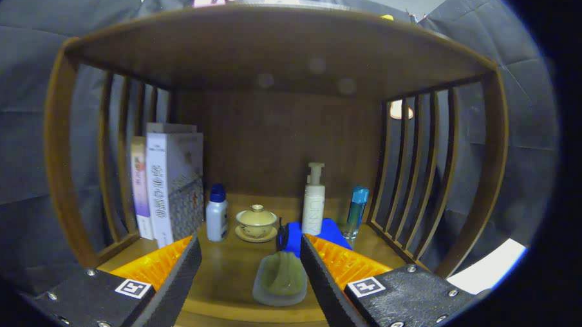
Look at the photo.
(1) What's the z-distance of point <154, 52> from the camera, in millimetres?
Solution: About 185 mm
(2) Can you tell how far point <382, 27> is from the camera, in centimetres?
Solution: About 13.9 cm
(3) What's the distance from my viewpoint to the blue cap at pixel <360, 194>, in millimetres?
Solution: About 414 mm
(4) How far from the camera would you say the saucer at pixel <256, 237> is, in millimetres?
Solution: About 397 mm
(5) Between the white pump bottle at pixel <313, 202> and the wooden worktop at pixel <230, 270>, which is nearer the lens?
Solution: The wooden worktop
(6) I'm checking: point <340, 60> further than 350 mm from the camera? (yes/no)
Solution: No
